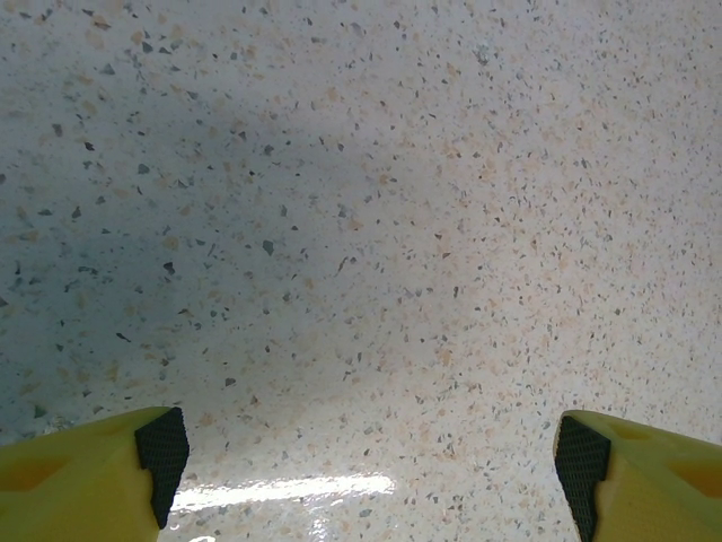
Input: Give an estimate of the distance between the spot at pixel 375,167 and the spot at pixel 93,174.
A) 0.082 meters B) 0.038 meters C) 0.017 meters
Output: A)
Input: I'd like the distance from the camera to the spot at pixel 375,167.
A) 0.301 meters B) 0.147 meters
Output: B)
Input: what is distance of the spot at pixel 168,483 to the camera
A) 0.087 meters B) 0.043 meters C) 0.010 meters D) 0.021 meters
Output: A)
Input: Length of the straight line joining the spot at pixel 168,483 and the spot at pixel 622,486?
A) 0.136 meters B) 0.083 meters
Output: B)
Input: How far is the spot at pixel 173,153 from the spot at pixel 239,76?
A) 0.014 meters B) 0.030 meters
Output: B)
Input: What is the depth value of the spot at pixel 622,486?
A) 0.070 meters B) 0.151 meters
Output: A)
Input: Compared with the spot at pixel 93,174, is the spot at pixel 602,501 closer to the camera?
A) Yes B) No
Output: A)
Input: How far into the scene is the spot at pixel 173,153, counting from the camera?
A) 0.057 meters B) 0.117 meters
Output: B)
